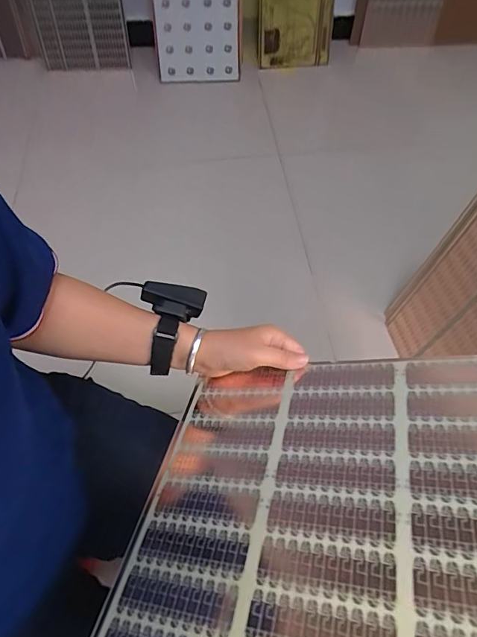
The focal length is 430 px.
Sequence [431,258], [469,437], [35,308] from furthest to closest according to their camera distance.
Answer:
[431,258], [35,308], [469,437]

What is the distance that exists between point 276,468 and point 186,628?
0.14 m

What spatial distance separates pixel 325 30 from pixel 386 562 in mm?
1669

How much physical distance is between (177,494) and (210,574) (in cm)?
8.1

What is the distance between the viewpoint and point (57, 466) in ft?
1.40

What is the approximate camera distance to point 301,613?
312 mm

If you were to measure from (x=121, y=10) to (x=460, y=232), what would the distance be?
1333 millimetres

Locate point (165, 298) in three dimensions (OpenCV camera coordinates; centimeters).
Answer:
(-8.0, -2.3, 47.2)

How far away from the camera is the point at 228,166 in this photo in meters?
1.52

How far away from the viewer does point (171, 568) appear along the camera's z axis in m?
0.37

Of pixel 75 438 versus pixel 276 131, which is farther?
pixel 276 131

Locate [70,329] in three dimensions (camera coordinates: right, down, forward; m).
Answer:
(-0.173, 0.011, 0.445)

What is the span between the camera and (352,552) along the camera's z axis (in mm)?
328

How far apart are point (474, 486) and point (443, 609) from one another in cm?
8.7

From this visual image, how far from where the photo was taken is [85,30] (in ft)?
4.62

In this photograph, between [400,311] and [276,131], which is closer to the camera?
[400,311]

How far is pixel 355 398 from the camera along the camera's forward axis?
422 millimetres

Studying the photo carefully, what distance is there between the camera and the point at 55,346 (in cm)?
45.1

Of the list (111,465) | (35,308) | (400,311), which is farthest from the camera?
(400,311)

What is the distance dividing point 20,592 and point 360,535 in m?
0.28

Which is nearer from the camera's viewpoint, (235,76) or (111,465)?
(111,465)

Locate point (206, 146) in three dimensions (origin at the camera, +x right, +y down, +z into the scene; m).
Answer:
(-0.120, -0.636, 1.557)

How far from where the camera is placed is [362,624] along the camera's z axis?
0.30 metres
